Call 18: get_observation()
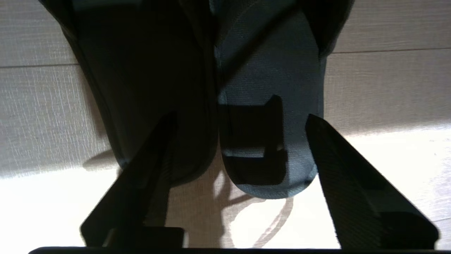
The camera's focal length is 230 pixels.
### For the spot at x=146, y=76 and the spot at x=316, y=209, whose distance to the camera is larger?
the spot at x=316, y=209

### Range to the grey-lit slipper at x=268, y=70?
approximately 0.16 metres

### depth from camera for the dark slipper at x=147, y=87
approximately 0.15 metres

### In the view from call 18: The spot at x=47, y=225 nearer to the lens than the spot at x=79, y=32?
no

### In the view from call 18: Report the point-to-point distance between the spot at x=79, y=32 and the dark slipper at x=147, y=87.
approximately 0.05 metres

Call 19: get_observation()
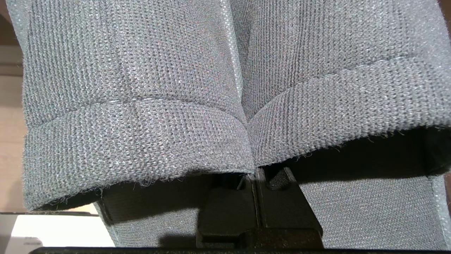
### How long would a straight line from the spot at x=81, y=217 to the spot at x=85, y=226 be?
approximately 0.02 metres

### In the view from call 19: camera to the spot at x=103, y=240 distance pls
approximately 0.39 metres

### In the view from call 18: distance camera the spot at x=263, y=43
approximately 0.15 metres

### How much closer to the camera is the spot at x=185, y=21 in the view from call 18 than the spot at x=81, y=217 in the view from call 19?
0.25 metres

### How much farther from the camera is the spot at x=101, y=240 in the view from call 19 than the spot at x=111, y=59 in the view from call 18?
0.24 metres

